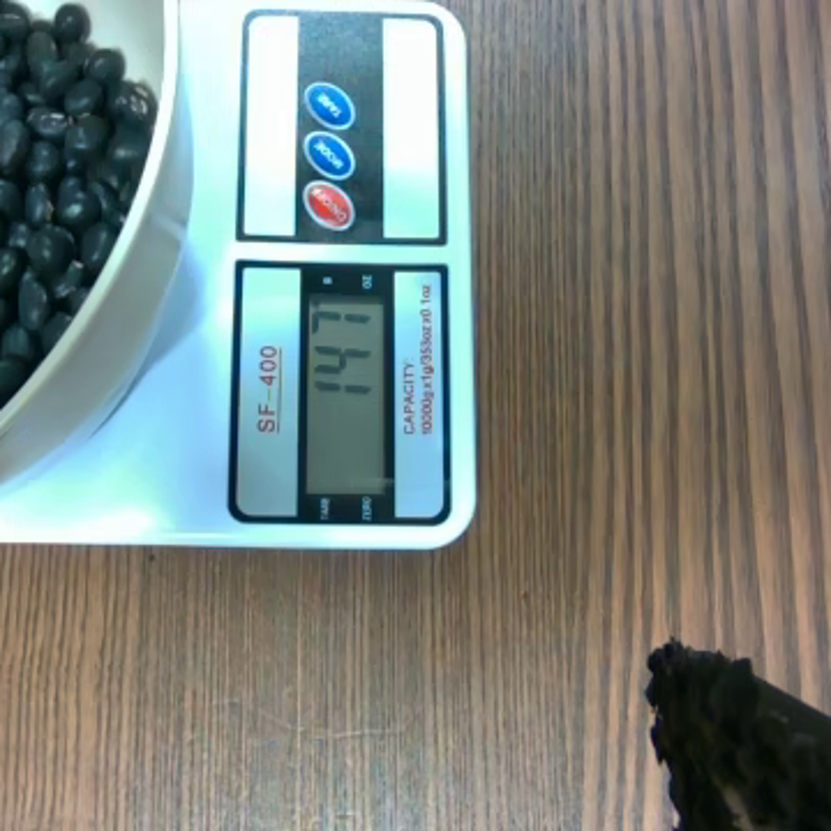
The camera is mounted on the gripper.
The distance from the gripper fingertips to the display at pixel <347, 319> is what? Roughly 11.7 cm.
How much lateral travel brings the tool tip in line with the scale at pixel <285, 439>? Left 1.0 cm.
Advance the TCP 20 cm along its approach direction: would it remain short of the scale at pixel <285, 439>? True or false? False.
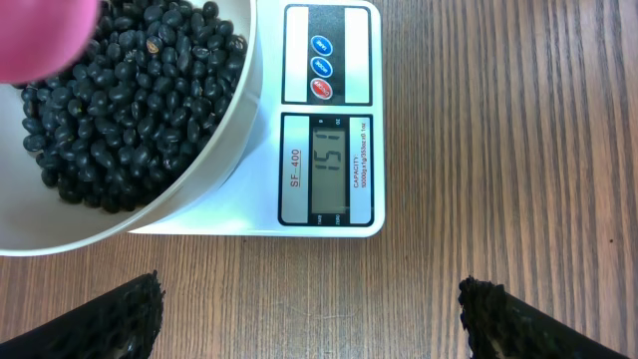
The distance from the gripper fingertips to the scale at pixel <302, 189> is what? Roughly 10.0 cm.
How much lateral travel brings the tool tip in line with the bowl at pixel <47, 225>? Left 12.1 cm.
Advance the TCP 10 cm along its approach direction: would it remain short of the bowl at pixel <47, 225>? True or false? False.
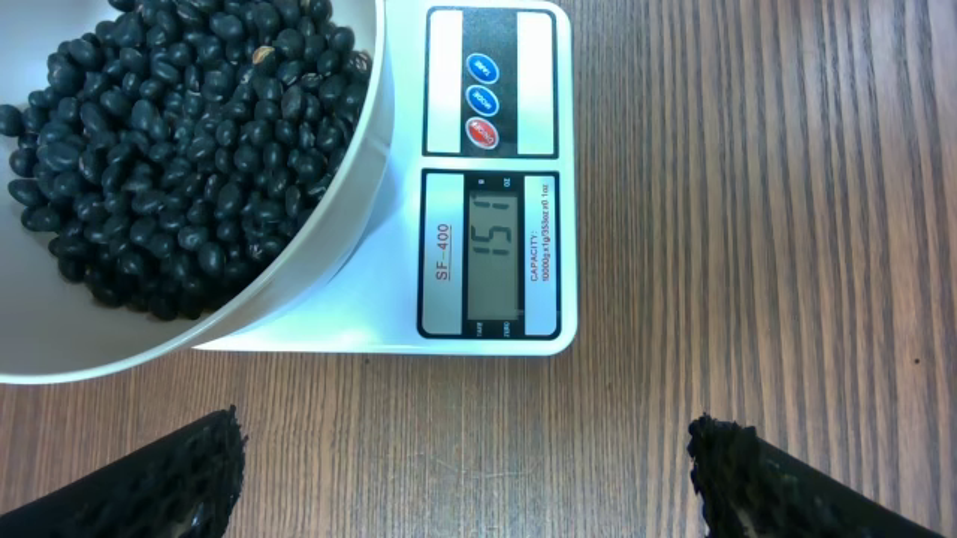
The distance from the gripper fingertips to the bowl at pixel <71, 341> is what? Roughly 12.8 cm.
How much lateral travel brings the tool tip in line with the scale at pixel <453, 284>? Left 0.9 cm.
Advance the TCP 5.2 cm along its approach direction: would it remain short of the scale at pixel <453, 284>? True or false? True.
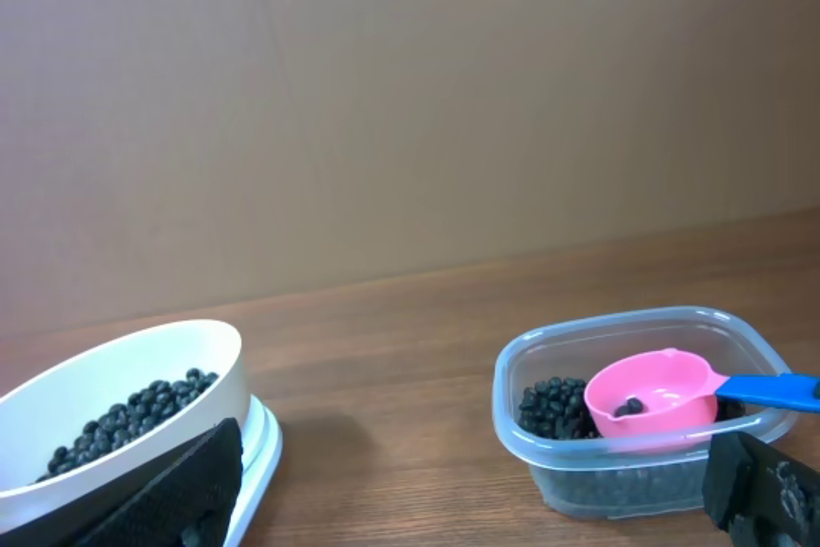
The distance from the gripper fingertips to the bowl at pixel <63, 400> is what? Roughly 40.3 cm.
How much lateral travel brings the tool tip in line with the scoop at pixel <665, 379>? Right 11.6 cm.
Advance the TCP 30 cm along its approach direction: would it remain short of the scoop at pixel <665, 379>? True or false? False.
